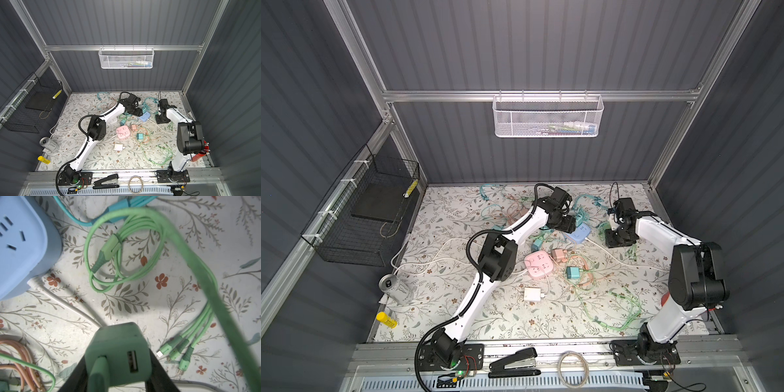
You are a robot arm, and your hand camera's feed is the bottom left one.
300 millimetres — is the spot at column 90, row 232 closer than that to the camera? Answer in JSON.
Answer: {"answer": true}
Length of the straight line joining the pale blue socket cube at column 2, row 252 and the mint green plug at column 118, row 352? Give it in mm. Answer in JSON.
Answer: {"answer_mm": 121}
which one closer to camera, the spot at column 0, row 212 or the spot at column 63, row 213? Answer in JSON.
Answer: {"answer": "spot at column 0, row 212"}
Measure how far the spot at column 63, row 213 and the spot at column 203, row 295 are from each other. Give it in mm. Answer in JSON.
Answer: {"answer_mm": 185}
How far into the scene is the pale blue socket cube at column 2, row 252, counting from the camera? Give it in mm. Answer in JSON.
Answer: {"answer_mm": 82}
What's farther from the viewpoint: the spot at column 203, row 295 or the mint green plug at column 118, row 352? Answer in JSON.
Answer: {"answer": "spot at column 203, row 295"}
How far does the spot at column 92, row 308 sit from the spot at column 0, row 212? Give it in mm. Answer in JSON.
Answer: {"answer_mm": 112}
